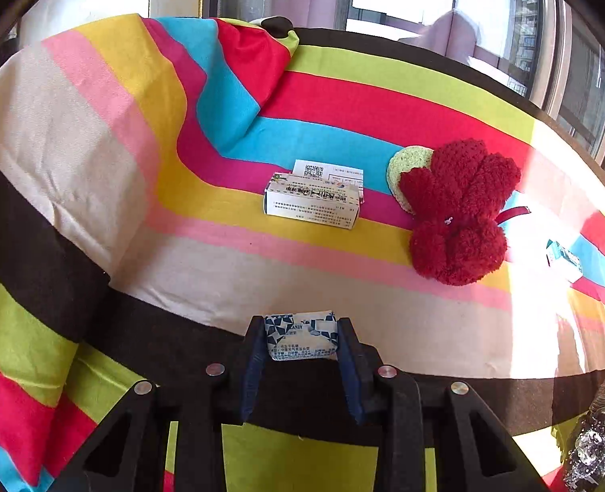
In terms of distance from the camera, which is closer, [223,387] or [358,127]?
[223,387]

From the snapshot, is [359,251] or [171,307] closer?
[171,307]

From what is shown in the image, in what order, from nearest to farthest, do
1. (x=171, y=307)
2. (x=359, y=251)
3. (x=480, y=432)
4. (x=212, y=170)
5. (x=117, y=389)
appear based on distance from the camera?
(x=480, y=432)
(x=117, y=389)
(x=171, y=307)
(x=359, y=251)
(x=212, y=170)

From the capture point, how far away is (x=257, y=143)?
0.835 ft

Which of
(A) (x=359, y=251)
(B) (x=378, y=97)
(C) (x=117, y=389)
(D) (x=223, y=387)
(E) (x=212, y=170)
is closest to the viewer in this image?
(D) (x=223, y=387)

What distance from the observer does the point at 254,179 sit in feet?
0.76

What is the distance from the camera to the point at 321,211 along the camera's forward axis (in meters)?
0.19

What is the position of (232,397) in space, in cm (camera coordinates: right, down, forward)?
(-2.1, 4.6, 6.3)

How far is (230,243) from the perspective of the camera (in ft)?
0.58

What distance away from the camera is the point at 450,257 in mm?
154

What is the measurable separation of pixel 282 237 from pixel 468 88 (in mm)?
338

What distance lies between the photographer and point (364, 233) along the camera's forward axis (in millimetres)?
195

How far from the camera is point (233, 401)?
0.203ft

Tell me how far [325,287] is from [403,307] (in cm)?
5.3

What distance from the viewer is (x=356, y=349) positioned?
0.09 meters

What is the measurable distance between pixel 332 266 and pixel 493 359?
138 mm

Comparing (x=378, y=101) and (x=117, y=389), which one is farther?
(x=378, y=101)

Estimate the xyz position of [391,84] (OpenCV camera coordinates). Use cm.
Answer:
(12.2, -22.4, 27.1)

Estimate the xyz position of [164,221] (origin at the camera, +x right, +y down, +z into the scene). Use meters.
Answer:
(-0.117, -0.022, 0.187)

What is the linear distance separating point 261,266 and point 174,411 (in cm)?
11.4

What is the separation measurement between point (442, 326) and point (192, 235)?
19.3cm

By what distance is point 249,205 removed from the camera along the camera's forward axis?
0.677 feet

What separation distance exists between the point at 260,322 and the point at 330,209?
0.11 meters
